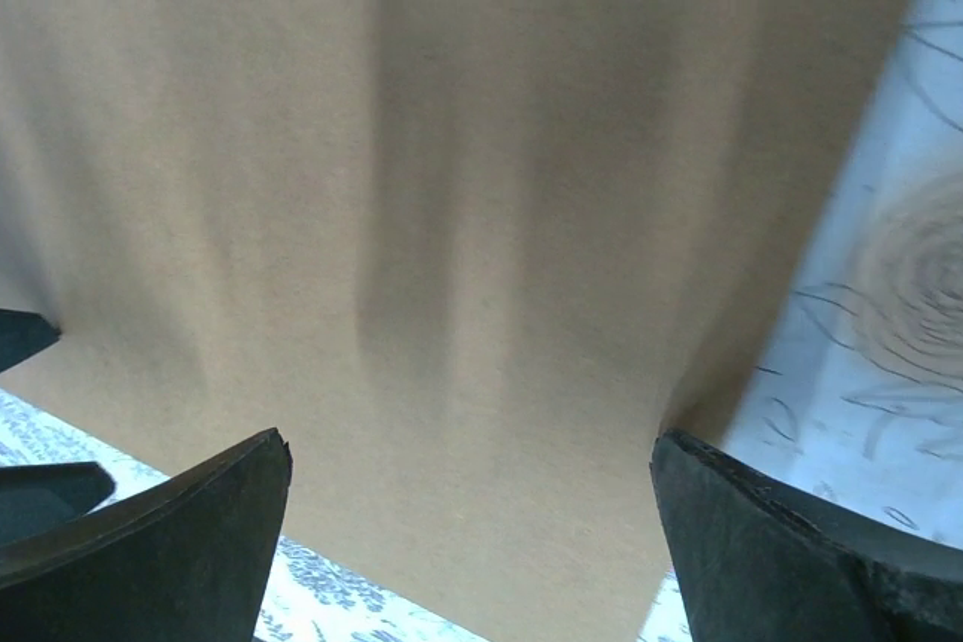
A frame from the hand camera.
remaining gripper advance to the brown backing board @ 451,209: 4 cm
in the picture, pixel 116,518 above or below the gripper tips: below
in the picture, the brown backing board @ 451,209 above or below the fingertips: above
